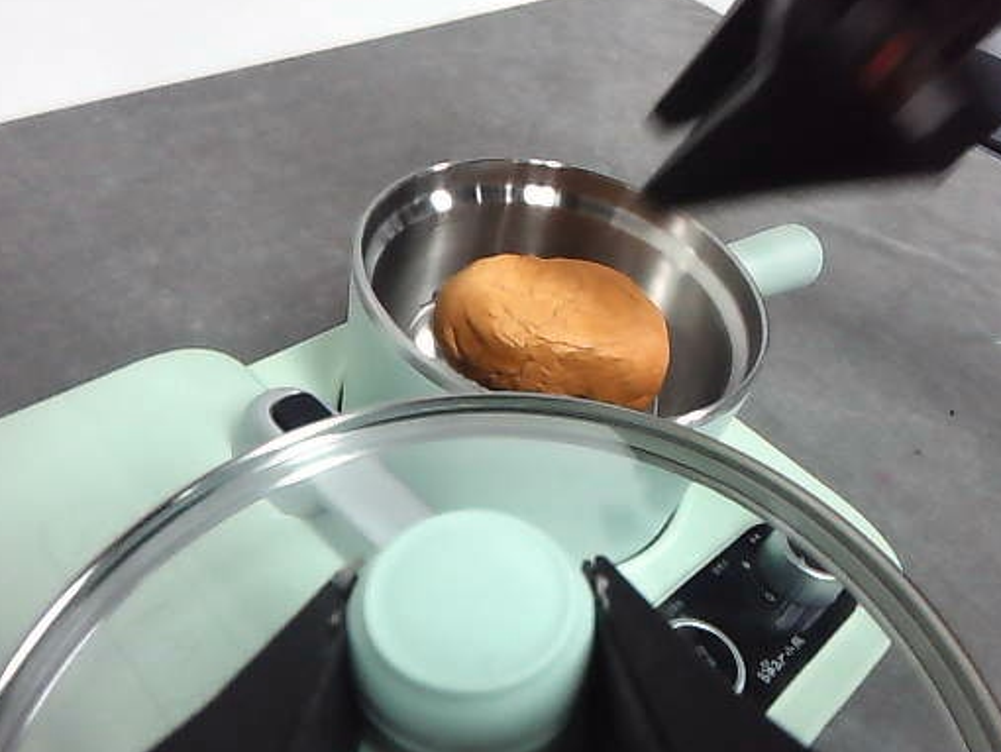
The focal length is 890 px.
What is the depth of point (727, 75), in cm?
33.2
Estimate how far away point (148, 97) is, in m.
0.630
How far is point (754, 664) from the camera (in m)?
0.330
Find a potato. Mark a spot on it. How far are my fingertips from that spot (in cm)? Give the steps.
Where the fingertips would meet: pixel (479, 594), depth ≈ 12.3 cm
Potato: pixel (550, 330), depth ≈ 32.3 cm
Forward = object depth - fingertip depth = 32.3 - 12.3 = 20.0 cm
Right of the fingertips ≈ 2.7 cm
Down from the fingertips ≈ -4.8 cm
Straight-line distance = sqrt(forward^2 + right^2 + down^2) = sqrt(20.0^2 + 2.7^2 + (-4.8)^2) = 20.7 cm
